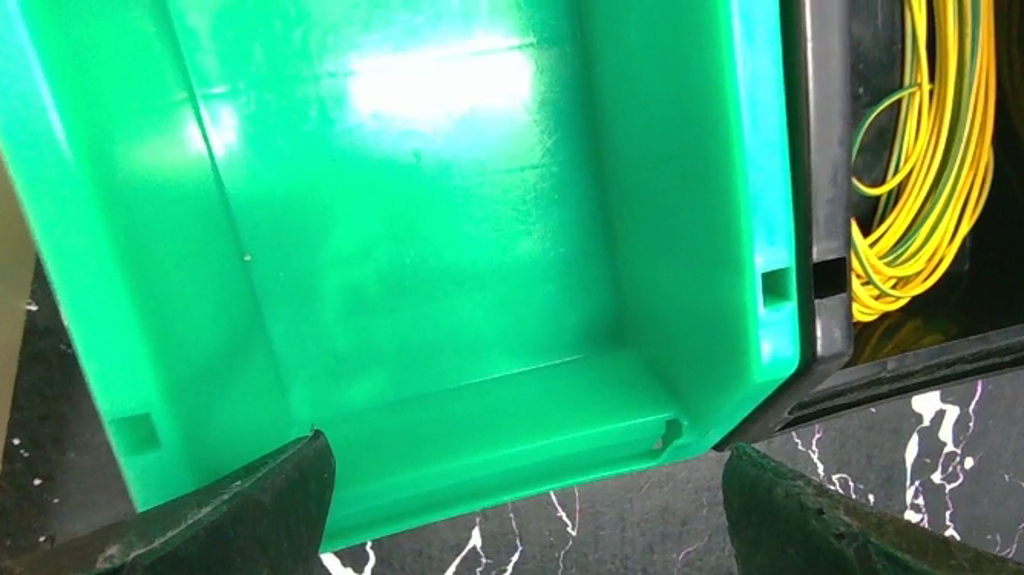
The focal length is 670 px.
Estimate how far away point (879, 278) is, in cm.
18.5
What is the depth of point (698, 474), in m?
0.22
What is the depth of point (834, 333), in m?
0.12
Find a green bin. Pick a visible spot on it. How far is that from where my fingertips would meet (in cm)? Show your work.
Where the fingertips would meet: pixel (521, 453), depth ≈ 14.9 cm
Green bin: pixel (411, 215), depth ≈ 17.8 cm
Forward = object depth - fingertip depth = 17.8 - 14.9 = 2.9 cm
Right of the fingertips ≈ -3.0 cm
Down from the fingertips ≈ -6.0 cm
Distance = √(forward² + right² + down²) = √(2.9² + (-3.0)² + (-6.0)²) = 7.3 cm
